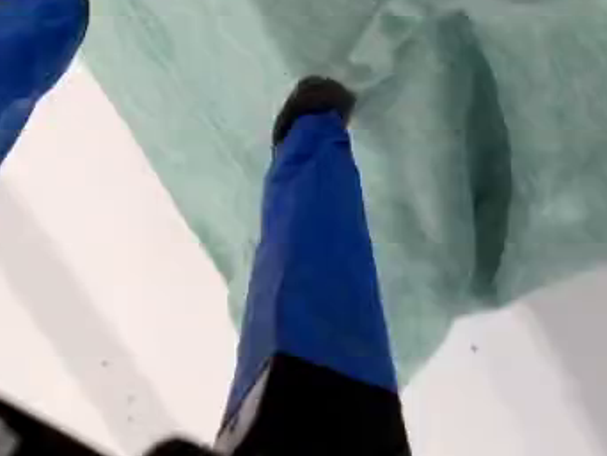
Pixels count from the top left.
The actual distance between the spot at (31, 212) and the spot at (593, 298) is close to 21.9 centimeters.
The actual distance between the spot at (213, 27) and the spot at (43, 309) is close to 17.3 centimeters.
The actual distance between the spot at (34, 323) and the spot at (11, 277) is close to 2.3 centimeters.
